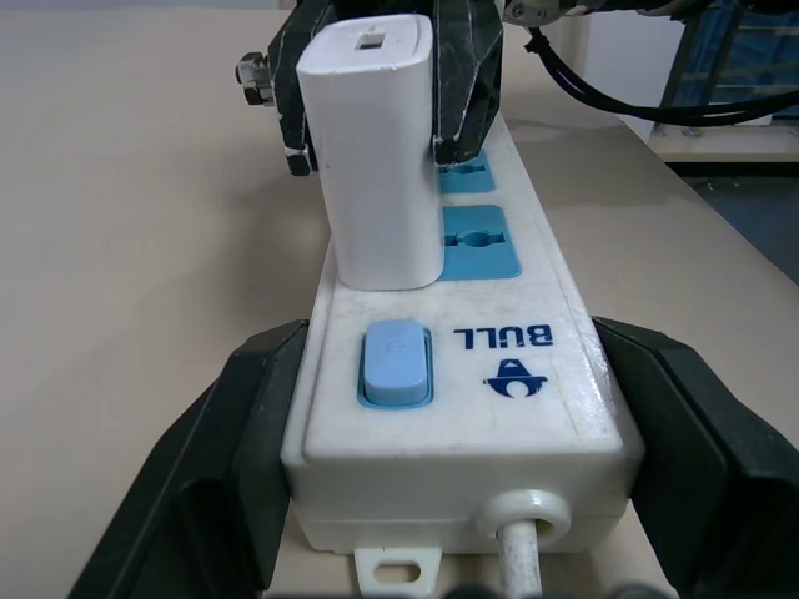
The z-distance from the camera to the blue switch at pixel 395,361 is 84 mm.
